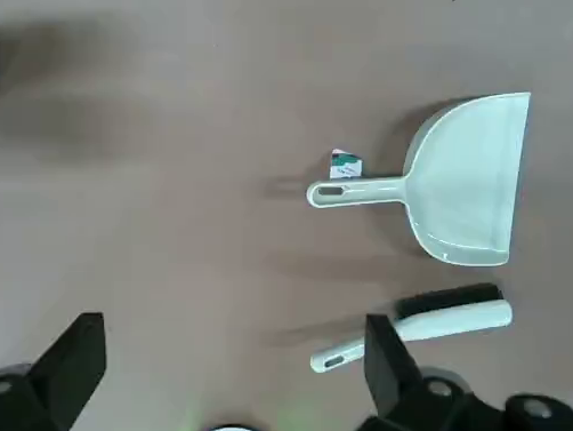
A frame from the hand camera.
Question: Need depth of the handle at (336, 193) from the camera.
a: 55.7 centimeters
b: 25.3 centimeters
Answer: a

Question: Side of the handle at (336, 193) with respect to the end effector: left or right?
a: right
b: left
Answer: a

